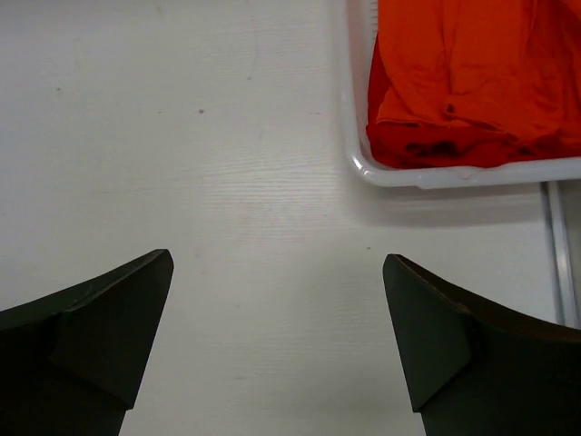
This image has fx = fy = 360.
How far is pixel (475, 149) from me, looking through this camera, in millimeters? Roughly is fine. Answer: 323 mm.
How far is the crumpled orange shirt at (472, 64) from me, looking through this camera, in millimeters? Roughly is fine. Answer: 360 mm.
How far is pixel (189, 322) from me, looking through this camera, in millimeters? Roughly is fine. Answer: 420 mm.
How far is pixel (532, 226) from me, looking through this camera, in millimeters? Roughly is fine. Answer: 389 mm.
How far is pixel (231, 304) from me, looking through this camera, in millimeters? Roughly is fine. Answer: 416 mm.
